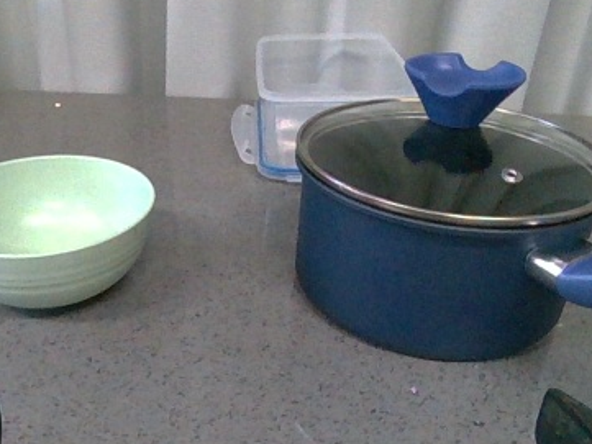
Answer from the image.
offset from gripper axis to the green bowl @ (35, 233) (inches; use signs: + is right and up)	[-5, -5]
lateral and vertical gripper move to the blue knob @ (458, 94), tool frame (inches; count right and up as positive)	[5, -1]
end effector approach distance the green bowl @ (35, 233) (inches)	12
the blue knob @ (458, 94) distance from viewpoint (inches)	13
